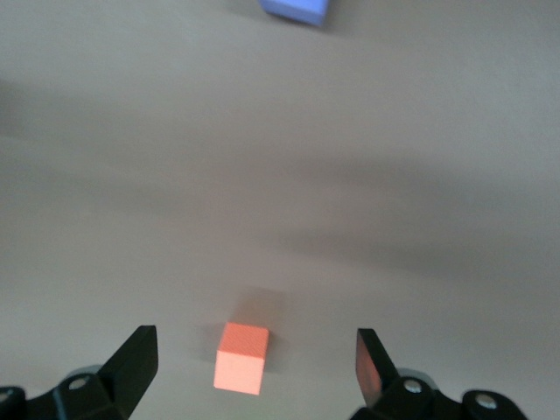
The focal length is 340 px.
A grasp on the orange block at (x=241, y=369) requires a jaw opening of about 6 cm.
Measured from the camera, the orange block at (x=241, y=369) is 44 cm away.
